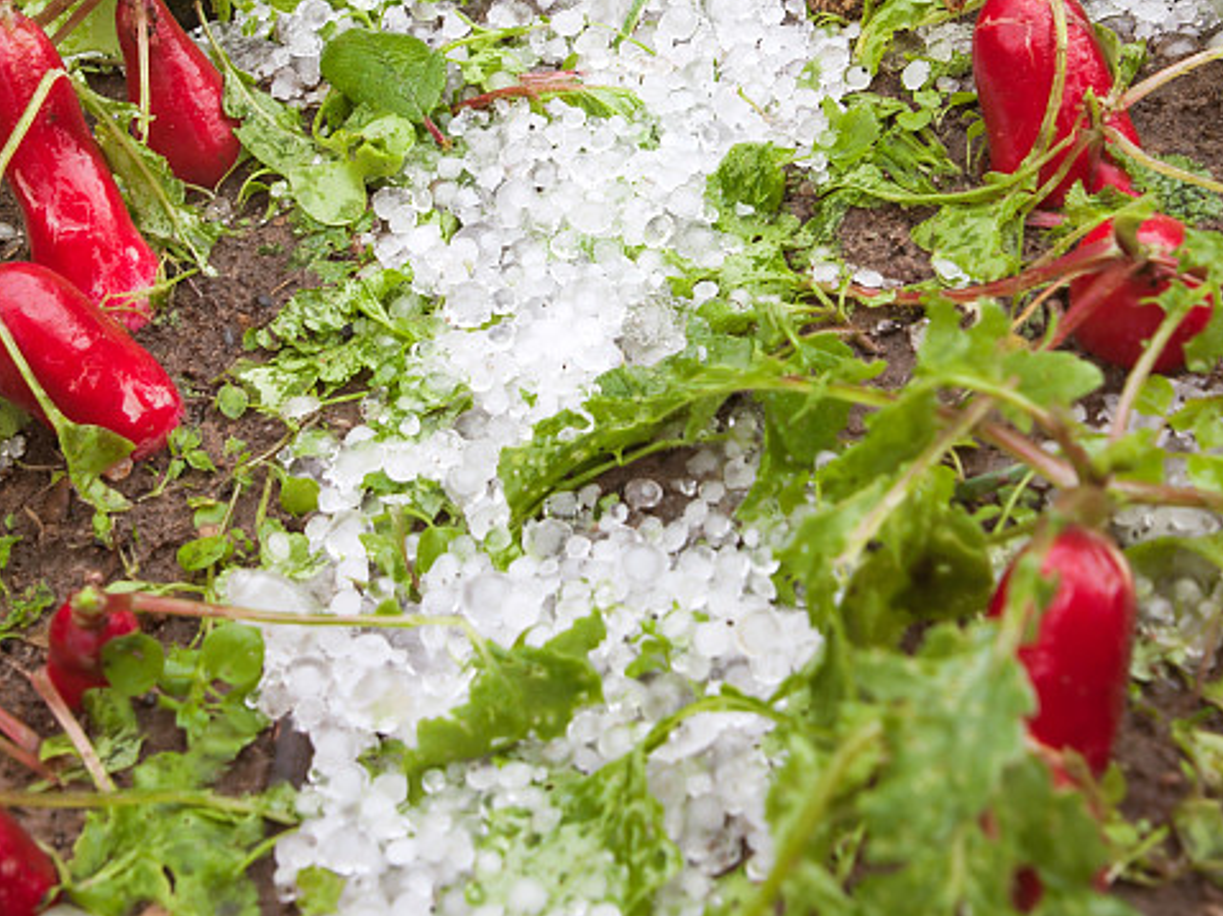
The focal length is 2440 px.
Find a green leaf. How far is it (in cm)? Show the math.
Pixel: (512, 699)
Edge pixels: (408, 768), (605, 635)
Apparent size = √((605 − 408)² + (768 − 635)²) = 238 px
True size ≈ 3.4 cm
Depth = focal length × true size / apparent size = 2440 × 3.4 / 238 = 34.9 cm
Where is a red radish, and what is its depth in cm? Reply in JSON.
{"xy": [60, 170], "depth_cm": 40.2}
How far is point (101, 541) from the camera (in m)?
0.39
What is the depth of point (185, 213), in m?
0.42
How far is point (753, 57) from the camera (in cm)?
43.6
